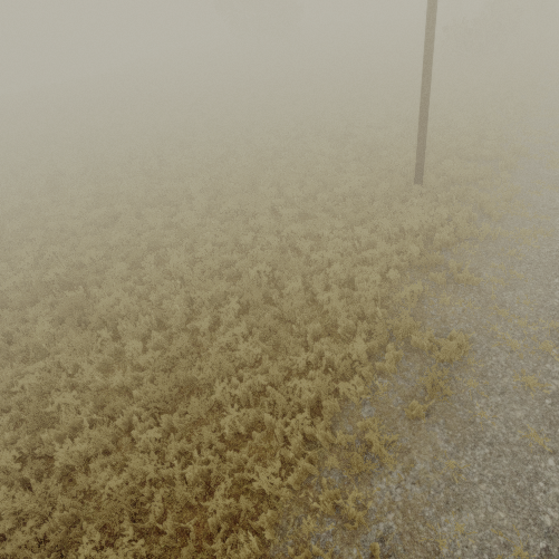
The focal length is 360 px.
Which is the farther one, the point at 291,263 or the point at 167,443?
the point at 291,263

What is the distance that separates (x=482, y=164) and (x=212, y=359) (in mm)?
11949

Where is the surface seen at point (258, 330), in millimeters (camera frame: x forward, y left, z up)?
(8004, 435, -1123)

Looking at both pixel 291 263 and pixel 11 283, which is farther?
pixel 11 283

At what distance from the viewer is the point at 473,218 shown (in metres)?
9.97

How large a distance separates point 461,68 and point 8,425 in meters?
29.4

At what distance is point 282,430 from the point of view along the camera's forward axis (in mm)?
6277

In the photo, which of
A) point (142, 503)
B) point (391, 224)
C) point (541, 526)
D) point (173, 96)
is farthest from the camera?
point (173, 96)

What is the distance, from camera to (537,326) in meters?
6.97

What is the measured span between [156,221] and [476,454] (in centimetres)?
1084

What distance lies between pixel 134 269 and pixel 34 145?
15720 millimetres

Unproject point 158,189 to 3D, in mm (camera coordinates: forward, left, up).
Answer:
(14760, 4830, 3695)

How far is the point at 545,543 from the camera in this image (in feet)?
14.8

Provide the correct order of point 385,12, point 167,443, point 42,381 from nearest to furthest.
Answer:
point 167,443 → point 42,381 → point 385,12

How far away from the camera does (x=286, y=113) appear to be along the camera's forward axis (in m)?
20.7

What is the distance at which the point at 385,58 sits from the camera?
1147 inches

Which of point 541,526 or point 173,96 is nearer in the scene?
point 541,526

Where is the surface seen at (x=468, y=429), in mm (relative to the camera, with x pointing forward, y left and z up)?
(5733, -3104, -2441)
